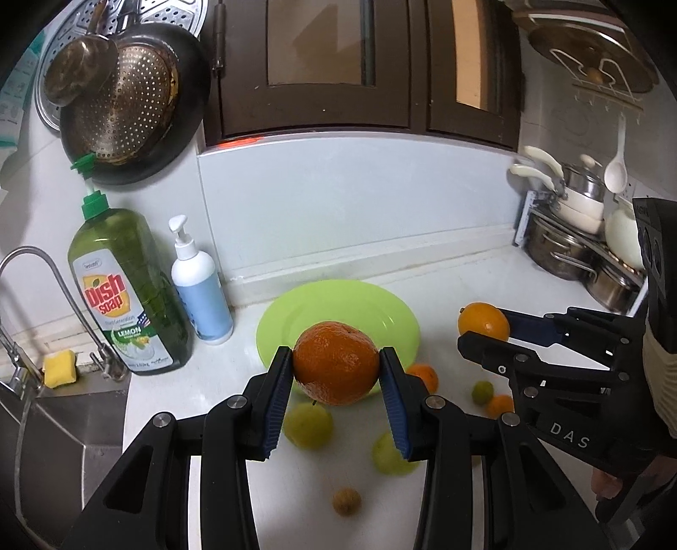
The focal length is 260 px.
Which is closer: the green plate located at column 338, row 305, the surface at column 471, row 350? the surface at column 471, row 350
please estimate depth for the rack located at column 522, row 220 53.8 centimetres
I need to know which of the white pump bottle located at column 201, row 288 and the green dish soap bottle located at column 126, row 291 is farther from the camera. the white pump bottle
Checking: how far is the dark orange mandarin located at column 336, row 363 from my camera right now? 9.9 centimetres
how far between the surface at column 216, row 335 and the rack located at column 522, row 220 73.1 centimetres
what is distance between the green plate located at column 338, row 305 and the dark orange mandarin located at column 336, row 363 30.2 centimetres
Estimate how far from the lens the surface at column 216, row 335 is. 32.9 centimetres
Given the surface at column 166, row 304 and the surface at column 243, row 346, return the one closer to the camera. the surface at column 166, row 304
